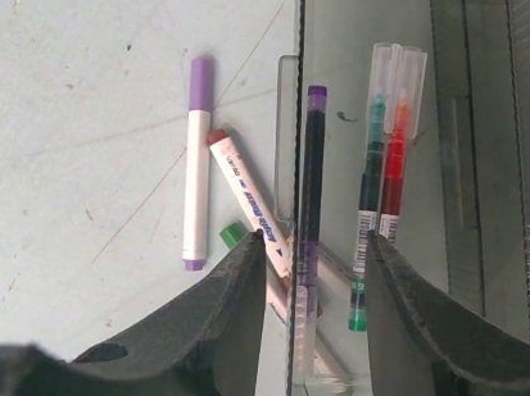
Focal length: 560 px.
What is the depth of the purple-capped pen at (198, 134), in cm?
32.5
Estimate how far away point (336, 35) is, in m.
0.339
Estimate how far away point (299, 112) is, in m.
0.234
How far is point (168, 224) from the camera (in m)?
0.323
